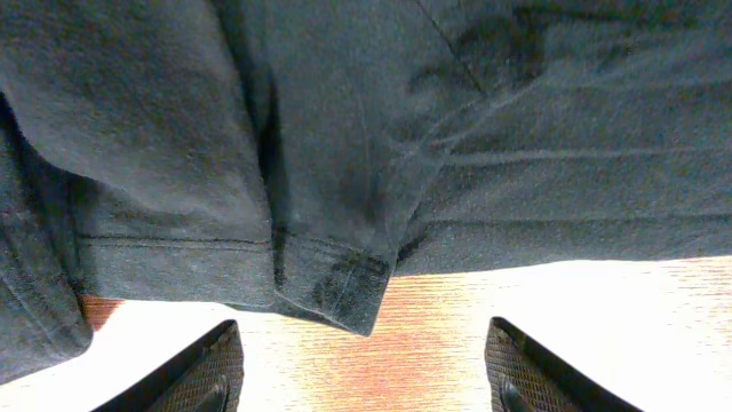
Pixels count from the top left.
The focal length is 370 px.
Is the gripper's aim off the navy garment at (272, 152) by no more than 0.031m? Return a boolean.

False

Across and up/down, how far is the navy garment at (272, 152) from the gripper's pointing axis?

3.1cm to the left, then 3.3cm up.

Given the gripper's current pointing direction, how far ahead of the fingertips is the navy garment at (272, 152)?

About 5.0cm.

